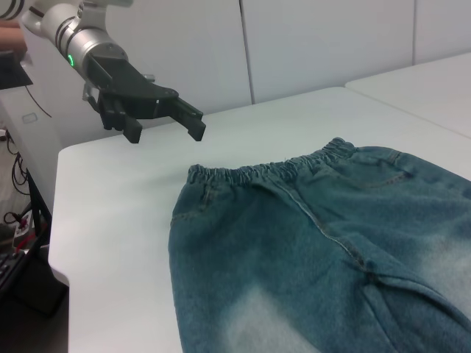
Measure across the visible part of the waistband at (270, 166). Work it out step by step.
Physical span ≈ 24.0 cm
Endpoints: (188, 182), (355, 150)
Span in the image = √((355 - 188)² + (182 - 150)²) = 170 px
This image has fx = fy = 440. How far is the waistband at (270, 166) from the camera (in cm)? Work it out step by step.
Depth = focal length × physical span / span in the image = 440 × 24.0 / 170 = 62.1 cm
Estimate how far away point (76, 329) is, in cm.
41.4
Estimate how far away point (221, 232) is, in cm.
51.0
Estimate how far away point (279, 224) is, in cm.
51.1
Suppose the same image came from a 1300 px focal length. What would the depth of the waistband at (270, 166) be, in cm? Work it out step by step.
Depth = focal length × physical span / span in the image = 1300 × 24.0 / 170 = 183.5 cm
